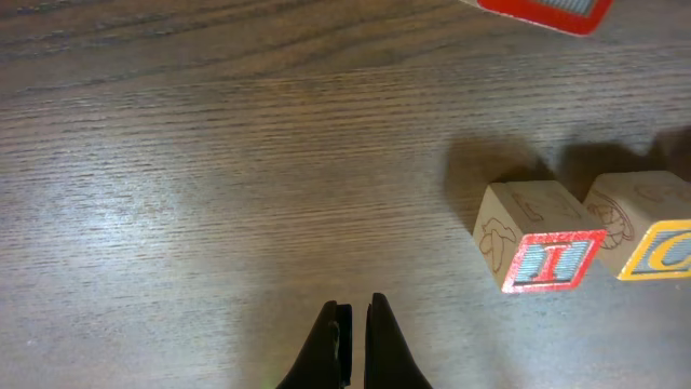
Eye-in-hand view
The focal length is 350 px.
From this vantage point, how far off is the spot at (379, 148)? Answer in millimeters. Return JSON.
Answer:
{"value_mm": 128}
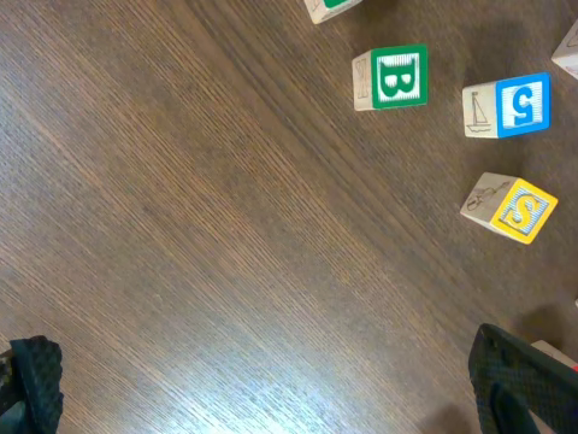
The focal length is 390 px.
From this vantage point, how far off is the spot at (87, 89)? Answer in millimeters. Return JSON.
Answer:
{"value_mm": 214}
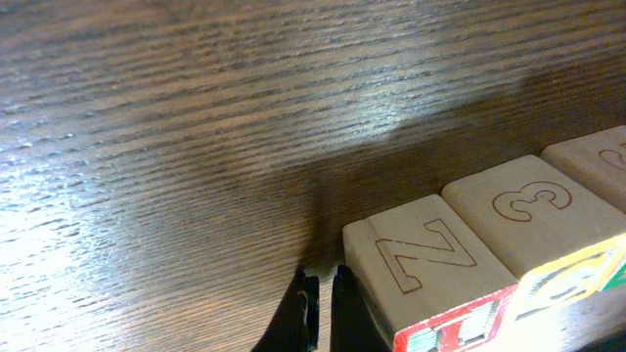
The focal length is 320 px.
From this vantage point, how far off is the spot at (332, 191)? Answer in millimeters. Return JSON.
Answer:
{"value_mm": 78}
